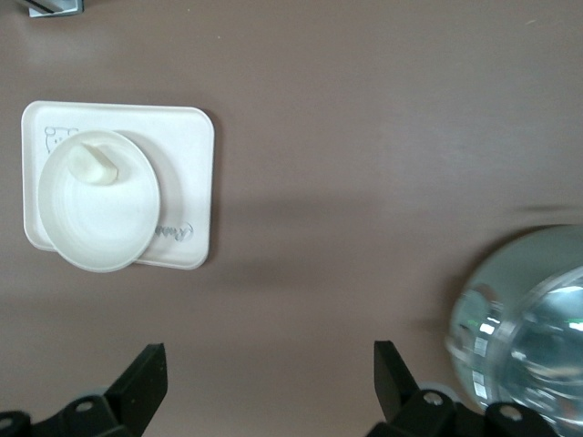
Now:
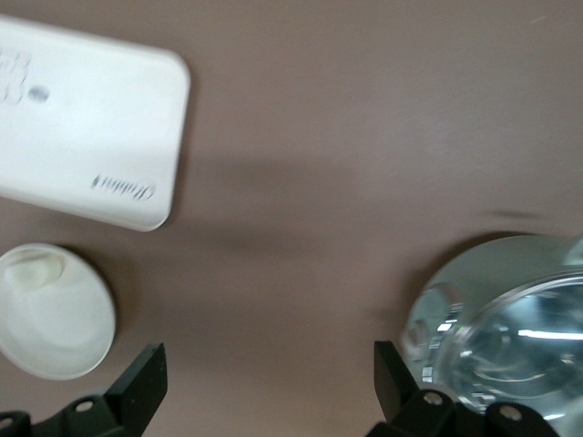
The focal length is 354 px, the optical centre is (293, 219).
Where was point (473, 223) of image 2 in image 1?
[501, 222]
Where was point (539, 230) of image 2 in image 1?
[573, 220]
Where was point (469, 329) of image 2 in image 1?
[514, 327]
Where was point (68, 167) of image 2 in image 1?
[117, 220]
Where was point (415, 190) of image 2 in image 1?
[438, 198]
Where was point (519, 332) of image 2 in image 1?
[570, 327]
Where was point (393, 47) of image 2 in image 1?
[395, 70]
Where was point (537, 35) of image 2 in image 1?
[532, 36]
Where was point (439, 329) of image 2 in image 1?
[481, 329]
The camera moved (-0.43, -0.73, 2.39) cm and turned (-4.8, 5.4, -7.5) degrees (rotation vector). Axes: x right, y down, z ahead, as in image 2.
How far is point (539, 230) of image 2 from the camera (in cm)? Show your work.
Same point in image 1: (573, 220)
Lens distortion: small
Without the rotation = (573, 220) rotated by (4.8, -5.4, 7.5) degrees = (522, 223)
Shift in x = 522 − 539 = -17 px
Pixels from centre = 522 − 293 = 229 px
Depth = (focal length × move right − pixels from centre × move ahead) ÷ shift = (354 × (-0.43) − 229 × 2.39) ÷ (-17) = (-152.22 − 547.31) ÷ (-17) = -699.53 ÷ (-17) = 41.1 cm
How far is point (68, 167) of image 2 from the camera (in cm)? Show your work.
Same point in image 1: (117, 220)
Lens distortion: small
Without the rotation = (117, 220) rotated by (4.8, -5.4, 7.5) degrees = (76, 163)
Shift in x = 76 − 68 = 8 px, too small to triangulate
Depth by eye ≈ 46.3 cm
